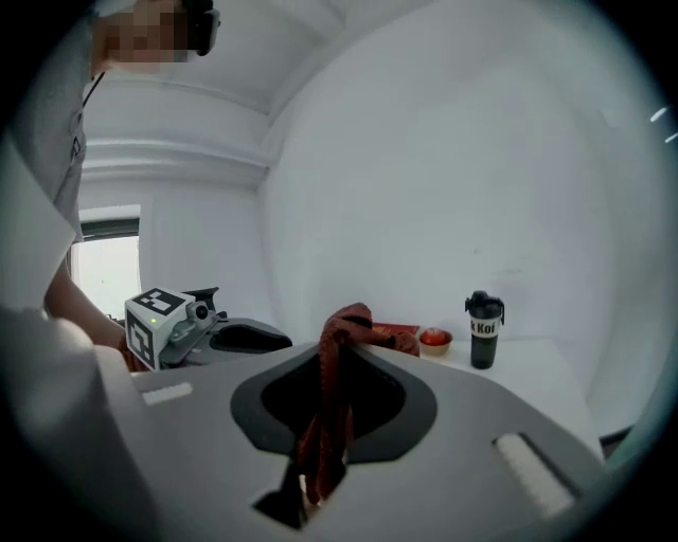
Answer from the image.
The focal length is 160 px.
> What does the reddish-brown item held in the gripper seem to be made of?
Soft fabric, possibly towelling
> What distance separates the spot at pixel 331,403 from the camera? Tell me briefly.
Its depth is about 8.1 centimeters.
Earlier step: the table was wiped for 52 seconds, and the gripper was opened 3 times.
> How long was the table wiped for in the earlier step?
52 seconds
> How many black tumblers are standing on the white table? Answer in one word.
One
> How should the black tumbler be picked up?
Grip it firmly around the body and keep it upright in case there is liquid inside.
